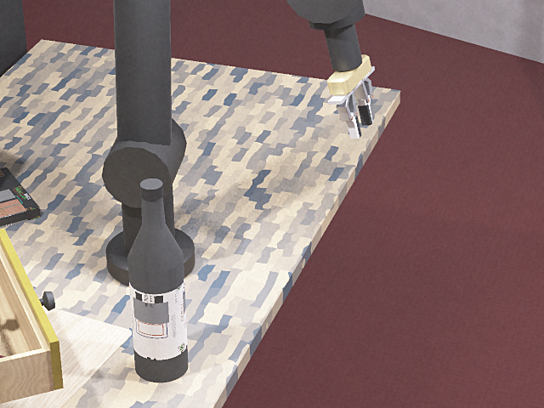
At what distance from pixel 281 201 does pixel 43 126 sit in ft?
1.676

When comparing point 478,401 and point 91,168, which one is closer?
point 91,168

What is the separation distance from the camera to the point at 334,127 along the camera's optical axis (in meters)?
2.860

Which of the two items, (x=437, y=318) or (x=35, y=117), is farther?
(x=437, y=318)

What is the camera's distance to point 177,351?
2199 millimetres

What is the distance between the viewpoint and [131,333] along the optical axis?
2.315 m

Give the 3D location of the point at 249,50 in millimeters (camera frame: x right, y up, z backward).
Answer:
(-75, 509, -5240)

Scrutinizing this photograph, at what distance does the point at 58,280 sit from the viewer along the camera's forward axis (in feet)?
8.006

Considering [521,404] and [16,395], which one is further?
[521,404]

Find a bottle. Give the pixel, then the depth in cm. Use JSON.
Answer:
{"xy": [157, 293], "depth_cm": 213.7}

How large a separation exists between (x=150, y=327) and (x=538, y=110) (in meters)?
2.901

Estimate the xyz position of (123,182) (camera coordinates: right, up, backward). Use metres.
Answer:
(-0.219, 0.032, -2.335)

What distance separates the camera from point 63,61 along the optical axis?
3104mm

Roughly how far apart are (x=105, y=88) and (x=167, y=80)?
734 mm

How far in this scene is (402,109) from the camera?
4870 millimetres

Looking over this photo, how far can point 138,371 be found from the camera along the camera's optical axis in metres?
2.226

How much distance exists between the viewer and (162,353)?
218.9cm

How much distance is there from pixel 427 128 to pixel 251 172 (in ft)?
6.916
